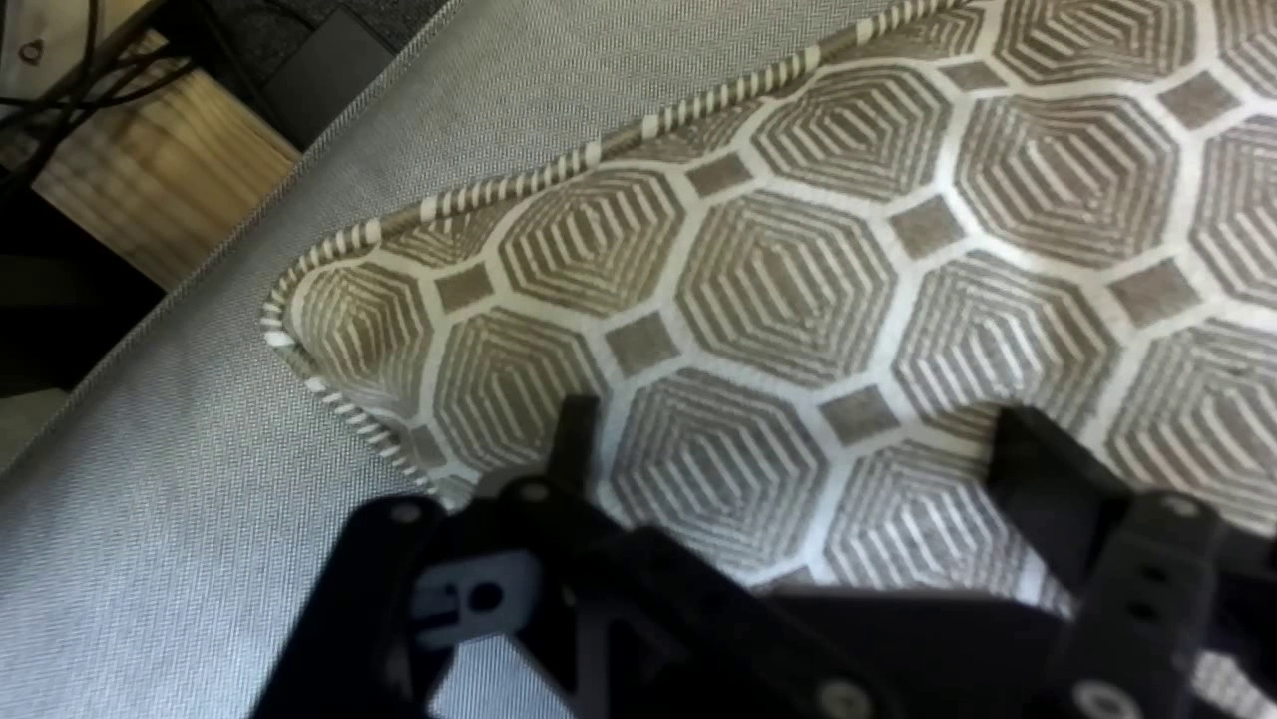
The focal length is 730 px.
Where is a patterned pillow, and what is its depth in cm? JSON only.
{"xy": [933, 228], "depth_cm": 16.2}
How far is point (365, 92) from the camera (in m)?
0.27
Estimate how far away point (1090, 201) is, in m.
0.16
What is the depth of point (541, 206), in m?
0.19
